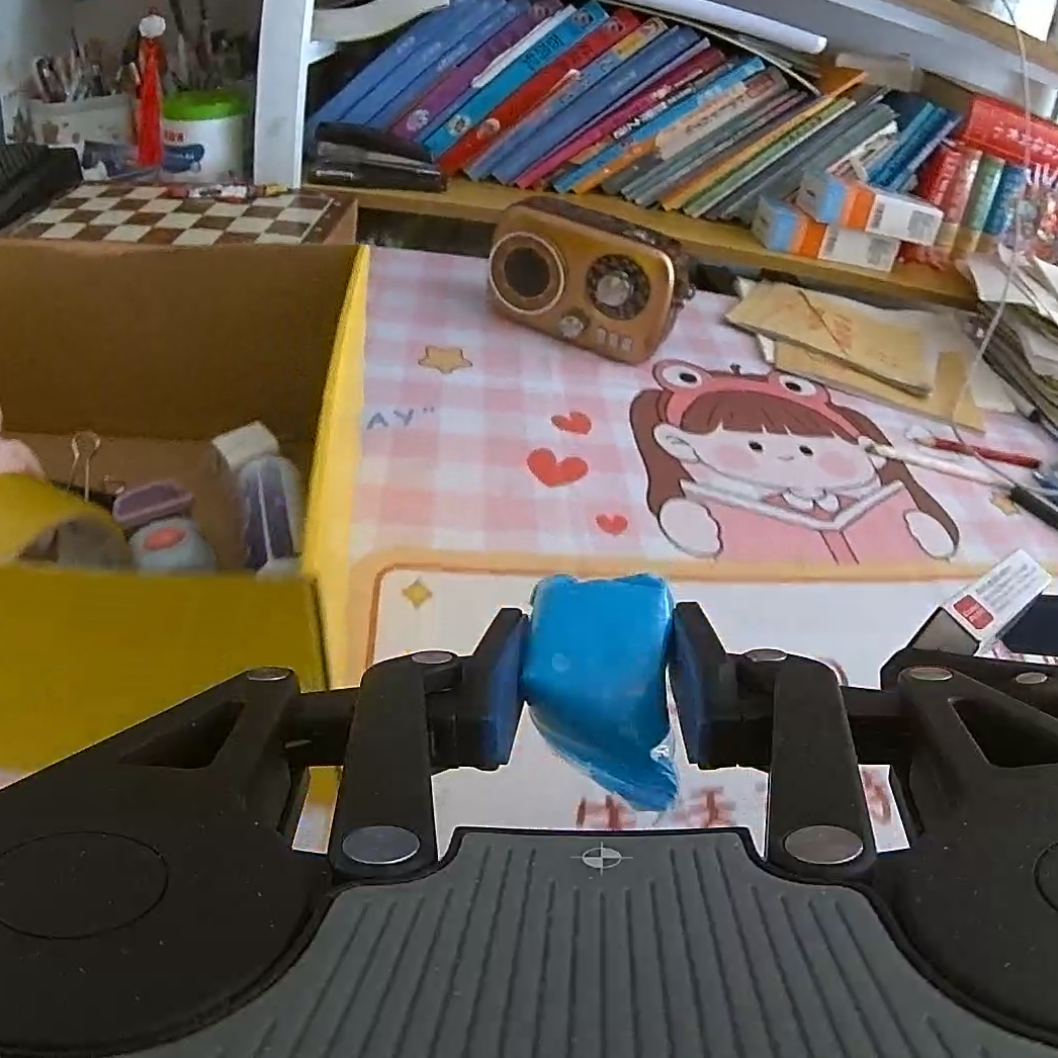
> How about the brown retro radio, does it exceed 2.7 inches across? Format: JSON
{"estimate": true}
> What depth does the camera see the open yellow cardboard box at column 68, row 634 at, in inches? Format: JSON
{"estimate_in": 6.3}
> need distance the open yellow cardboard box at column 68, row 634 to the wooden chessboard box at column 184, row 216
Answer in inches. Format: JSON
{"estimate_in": 17.6}
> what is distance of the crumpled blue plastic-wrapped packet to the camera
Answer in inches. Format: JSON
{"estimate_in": 5.0}
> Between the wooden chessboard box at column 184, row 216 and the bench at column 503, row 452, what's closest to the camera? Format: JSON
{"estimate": "bench"}
